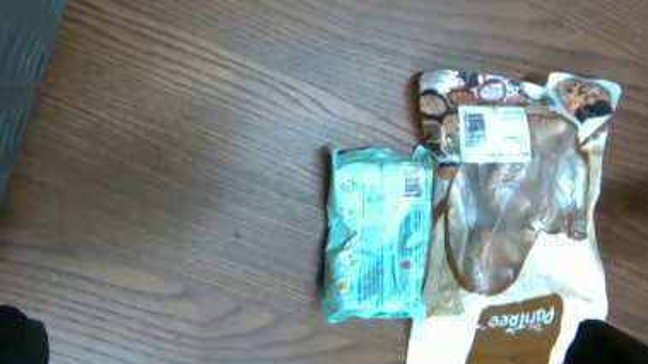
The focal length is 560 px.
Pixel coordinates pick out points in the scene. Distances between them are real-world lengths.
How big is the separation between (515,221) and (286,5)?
0.22m

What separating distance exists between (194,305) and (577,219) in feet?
0.94

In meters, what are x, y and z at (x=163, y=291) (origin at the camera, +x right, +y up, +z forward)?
(-0.111, -0.075, 0.383)

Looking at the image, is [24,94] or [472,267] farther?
[472,267]

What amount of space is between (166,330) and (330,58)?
8.70 inches

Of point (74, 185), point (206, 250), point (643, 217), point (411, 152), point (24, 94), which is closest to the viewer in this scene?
point (24, 94)

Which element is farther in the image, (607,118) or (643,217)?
(643,217)

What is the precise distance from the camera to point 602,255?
0.46 meters

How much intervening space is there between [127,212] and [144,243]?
24 mm

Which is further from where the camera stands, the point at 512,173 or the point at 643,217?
the point at 643,217

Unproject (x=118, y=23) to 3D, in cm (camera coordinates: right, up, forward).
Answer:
(-13.5, 10.4, 35.3)

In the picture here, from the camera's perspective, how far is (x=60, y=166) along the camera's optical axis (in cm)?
35.6

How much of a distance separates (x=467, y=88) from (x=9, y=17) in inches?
11.42

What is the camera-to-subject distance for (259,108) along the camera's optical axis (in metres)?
0.38

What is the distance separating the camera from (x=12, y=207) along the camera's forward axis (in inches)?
13.89

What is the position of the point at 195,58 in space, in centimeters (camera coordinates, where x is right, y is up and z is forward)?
(-8.7, 8.3, 36.8)

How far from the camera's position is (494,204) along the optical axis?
1.309 ft

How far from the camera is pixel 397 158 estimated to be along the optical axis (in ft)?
1.29

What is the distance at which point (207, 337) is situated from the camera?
39.4cm

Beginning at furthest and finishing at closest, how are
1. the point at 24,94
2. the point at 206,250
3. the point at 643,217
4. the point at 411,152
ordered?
the point at 643,217, the point at 411,152, the point at 206,250, the point at 24,94

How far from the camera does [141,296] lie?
14.95 inches

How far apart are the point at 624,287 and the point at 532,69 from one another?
0.20 m

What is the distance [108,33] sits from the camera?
0.35 meters
